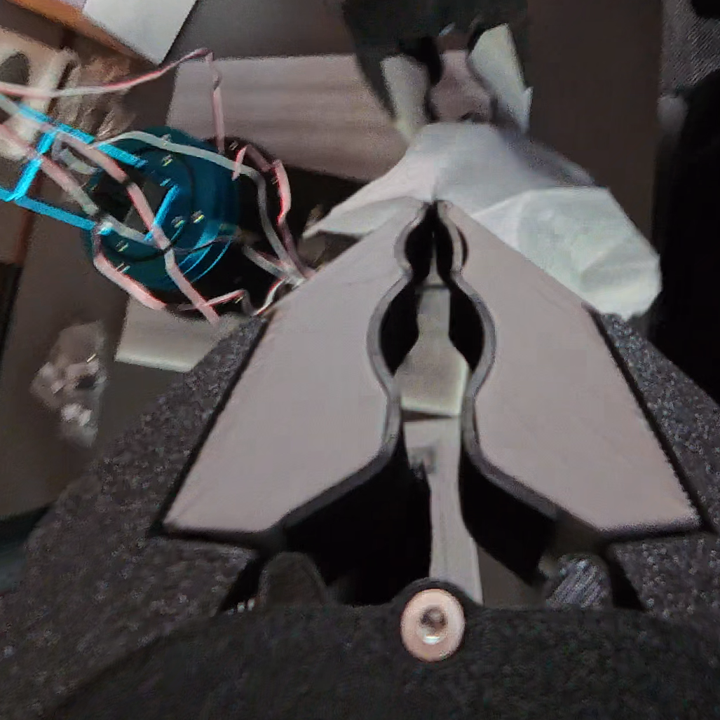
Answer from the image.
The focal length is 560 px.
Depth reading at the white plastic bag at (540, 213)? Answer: 0.224 metres.
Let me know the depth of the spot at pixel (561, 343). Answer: 0.087 metres.
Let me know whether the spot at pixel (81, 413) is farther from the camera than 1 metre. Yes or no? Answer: No.
